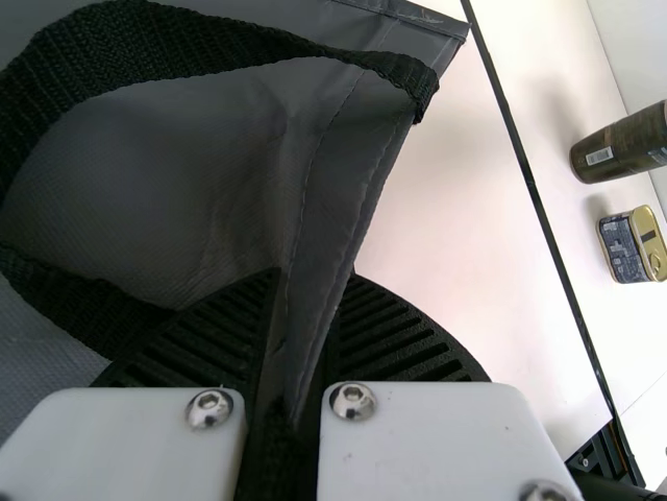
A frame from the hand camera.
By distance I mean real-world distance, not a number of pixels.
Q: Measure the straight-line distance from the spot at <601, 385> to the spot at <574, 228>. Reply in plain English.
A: From the spot at <601, 385> to the spot at <574, 228> it is 19.9 cm.
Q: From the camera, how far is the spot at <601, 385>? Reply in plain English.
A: From the look of it, the spot at <601, 385> is 49.9 cm from the camera.
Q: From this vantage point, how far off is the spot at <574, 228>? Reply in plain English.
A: The z-distance from the camera to the spot at <574, 228> is 53.0 cm.
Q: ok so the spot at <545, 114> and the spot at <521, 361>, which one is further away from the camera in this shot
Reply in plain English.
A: Out of the spot at <545, 114> and the spot at <521, 361>, the one further from the camera is the spot at <545, 114>.
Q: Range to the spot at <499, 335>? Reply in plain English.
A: The depth of the spot at <499, 335> is 42.6 cm.
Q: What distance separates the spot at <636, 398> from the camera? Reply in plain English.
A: The scene depth at the spot at <636, 398> is 52.9 cm.
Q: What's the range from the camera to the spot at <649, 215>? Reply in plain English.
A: The spot at <649, 215> is at a depth of 53.1 cm.
